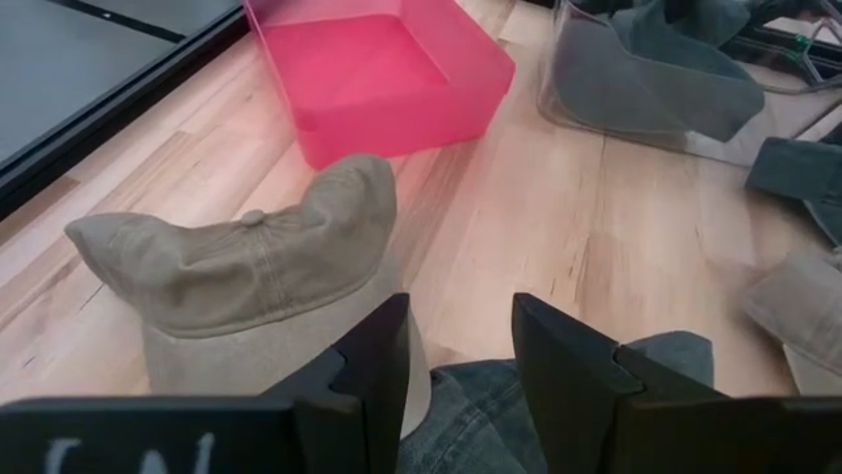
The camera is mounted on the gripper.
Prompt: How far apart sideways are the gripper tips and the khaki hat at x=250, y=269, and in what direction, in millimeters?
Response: left 93 mm

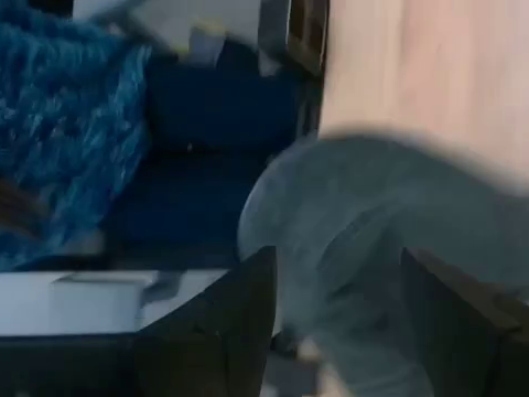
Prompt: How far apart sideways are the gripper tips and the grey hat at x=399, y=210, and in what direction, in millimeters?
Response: right 39 mm

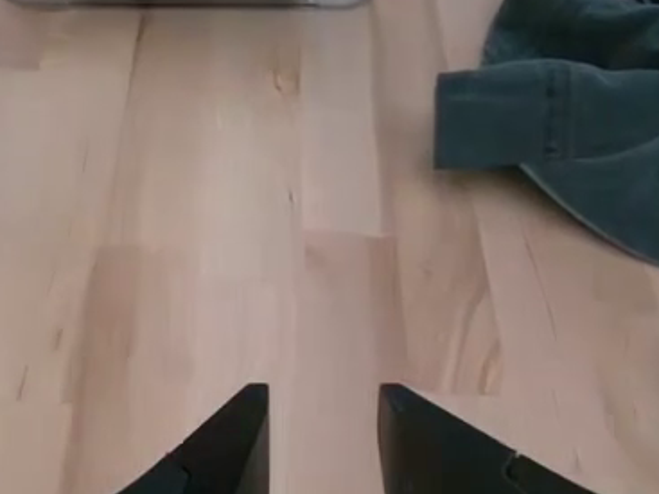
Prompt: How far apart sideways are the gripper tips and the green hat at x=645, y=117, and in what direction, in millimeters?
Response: right 176 mm

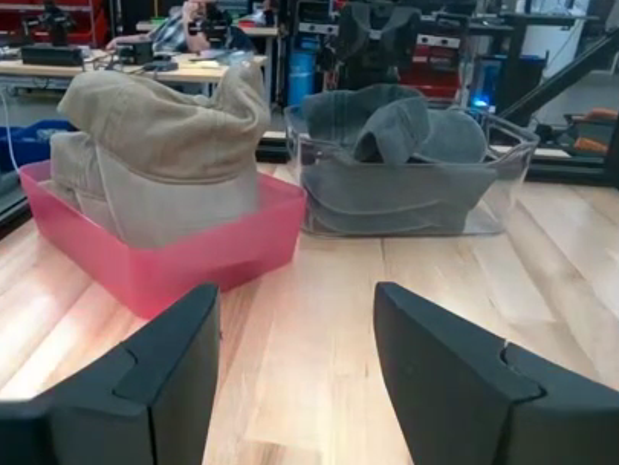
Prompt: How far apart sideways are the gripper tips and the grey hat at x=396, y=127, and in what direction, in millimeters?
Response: right 125 mm

